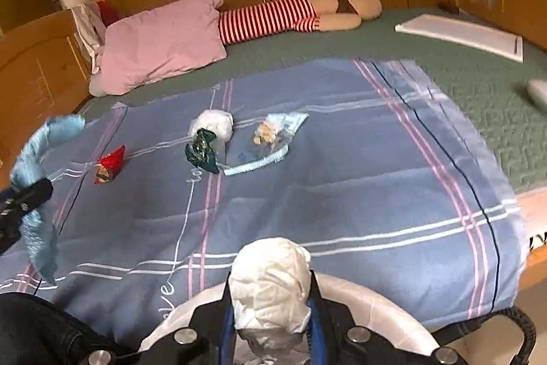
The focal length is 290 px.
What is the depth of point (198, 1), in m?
0.98
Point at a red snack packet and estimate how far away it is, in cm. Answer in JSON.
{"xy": [110, 167], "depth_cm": 51.2}
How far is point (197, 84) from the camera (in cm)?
79.2
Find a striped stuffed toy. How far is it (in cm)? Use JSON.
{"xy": [276, 16], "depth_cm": 100.5}
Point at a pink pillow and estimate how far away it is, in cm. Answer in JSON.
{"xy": [161, 40], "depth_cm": 91.7}
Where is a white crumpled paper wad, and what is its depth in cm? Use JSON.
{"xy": [269, 278], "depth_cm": 9.8}
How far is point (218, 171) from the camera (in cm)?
45.0
